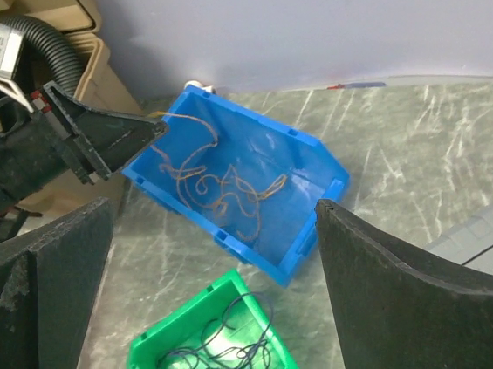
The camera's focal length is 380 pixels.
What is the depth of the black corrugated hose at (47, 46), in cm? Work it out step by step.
Real span ≈ 12.8 cm
Opposite edges: (17, 15), (79, 79)
Apparent span = √((79 - 17)² + (79 - 15)²) = 89 px
Distance = focal length × real span / apparent span = 380 × 12.8 / 89 = 54.7 cm
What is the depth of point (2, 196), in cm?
32.6
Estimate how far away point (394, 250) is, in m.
0.090
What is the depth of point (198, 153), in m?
0.580
